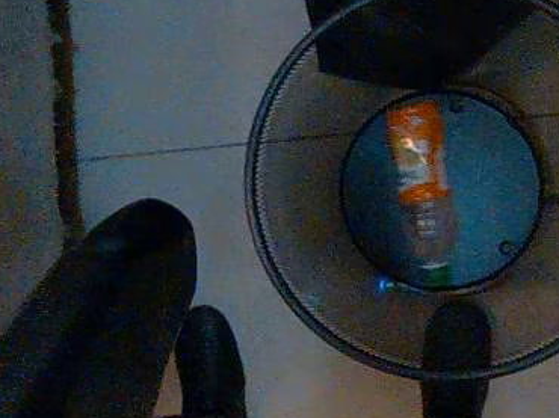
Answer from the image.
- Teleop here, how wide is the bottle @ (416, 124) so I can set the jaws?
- 0.051 meters
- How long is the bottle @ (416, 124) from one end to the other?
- 0.179 meters
